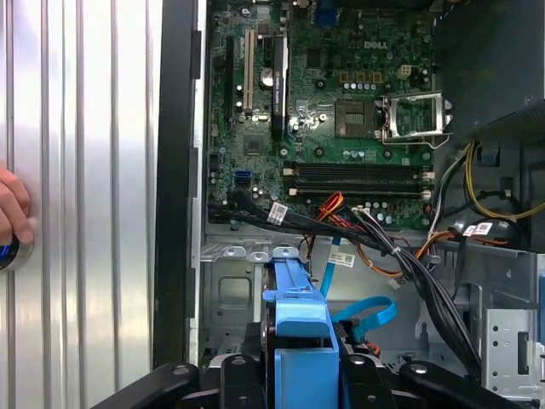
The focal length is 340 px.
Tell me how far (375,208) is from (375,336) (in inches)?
5.80

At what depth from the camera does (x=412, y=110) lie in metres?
0.37

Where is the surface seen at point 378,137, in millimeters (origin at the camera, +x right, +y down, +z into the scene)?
(118, -77, 369)

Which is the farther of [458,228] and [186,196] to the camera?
[458,228]

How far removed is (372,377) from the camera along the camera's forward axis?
3.92 inches

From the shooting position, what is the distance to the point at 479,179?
0.38 metres

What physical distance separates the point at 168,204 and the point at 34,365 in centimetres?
32.0

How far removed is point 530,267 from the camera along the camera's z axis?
23.0 cm

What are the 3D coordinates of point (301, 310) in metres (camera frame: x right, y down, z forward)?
(0.011, 0.036, 0.119)

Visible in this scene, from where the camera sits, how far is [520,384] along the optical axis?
8.80 inches

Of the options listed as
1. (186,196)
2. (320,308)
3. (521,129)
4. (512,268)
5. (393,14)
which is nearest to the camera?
(320,308)

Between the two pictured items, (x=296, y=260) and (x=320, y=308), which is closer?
(x=320, y=308)

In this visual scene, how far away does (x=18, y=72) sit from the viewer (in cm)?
38.2

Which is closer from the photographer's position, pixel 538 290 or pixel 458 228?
pixel 538 290

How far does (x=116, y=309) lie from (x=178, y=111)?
10.69 inches

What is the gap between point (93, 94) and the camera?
0.38 meters

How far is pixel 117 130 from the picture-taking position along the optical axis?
1.257 ft

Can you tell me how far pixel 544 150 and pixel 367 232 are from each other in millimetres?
220

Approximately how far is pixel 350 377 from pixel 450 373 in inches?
1.35

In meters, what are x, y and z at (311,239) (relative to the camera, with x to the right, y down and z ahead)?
(0.038, 0.029, 0.315)

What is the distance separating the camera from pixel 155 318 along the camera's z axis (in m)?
0.21

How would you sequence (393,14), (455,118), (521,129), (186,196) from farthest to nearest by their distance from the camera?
(393,14), (455,118), (521,129), (186,196)

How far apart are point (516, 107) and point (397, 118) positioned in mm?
126
